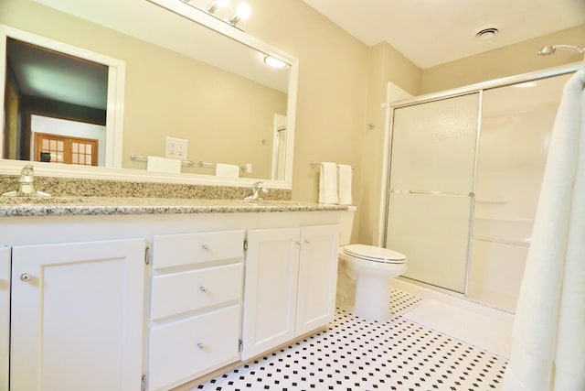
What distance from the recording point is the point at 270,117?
1.83 metres

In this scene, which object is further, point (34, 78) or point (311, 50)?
point (311, 50)

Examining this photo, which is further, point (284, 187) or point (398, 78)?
point (398, 78)

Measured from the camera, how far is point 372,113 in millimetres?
2494

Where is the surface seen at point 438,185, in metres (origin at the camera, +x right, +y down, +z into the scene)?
(1.29, -0.09, 2.31)

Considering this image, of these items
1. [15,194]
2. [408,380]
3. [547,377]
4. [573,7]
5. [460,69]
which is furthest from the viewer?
[460,69]

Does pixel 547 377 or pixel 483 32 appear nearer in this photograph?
pixel 547 377

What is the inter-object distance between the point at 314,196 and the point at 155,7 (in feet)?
5.04

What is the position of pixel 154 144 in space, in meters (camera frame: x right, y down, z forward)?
(-0.72, -0.27, 1.36)

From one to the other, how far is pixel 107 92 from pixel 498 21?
109 inches

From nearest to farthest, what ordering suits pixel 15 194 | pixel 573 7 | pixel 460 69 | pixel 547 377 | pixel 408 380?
pixel 547 377
pixel 15 194
pixel 408 380
pixel 573 7
pixel 460 69

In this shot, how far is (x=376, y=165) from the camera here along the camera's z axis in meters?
2.46

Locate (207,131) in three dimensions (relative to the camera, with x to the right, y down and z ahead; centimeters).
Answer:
(-50, -38, 155)

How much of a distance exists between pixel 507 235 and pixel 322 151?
1.96m

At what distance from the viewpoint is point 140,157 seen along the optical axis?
4.31 feet

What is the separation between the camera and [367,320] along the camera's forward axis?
5.95ft

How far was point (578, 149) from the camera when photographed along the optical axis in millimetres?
486

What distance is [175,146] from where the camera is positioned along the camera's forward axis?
142 cm

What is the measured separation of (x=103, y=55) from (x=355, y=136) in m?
1.92

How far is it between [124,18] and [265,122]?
35.4 inches

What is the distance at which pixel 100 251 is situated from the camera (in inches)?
32.7

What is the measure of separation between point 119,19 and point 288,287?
5.06ft

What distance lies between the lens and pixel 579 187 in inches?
18.8
